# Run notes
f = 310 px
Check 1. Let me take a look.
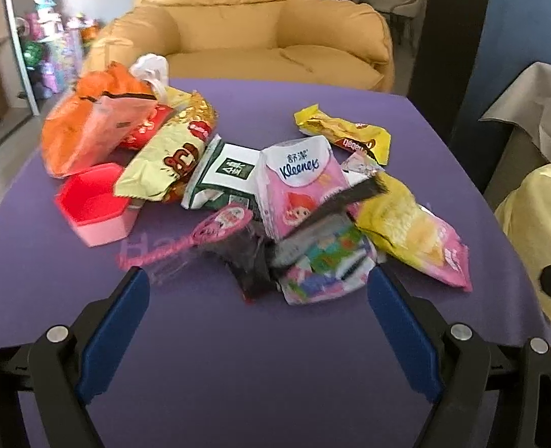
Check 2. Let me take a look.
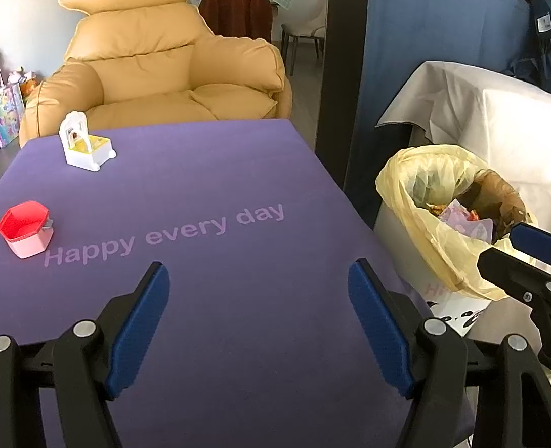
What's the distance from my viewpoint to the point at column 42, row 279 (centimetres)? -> 25.5 cm
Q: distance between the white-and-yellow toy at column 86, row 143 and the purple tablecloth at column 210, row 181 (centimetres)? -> 20.0 cm
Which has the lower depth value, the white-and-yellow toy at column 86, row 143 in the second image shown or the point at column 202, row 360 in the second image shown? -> the point at column 202, row 360 in the second image shown
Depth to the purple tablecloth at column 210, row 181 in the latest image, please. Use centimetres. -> 41.8 cm
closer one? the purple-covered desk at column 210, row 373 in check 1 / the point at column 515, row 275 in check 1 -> the purple-covered desk at column 210, row 373 in check 1
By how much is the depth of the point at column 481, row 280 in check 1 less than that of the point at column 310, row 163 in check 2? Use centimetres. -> 24.7 cm
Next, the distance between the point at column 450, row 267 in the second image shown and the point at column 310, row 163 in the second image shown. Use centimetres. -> 26.8 cm
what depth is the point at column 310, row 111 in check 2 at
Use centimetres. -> 212.3 cm
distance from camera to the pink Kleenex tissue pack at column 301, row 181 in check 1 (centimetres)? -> 21.7 cm
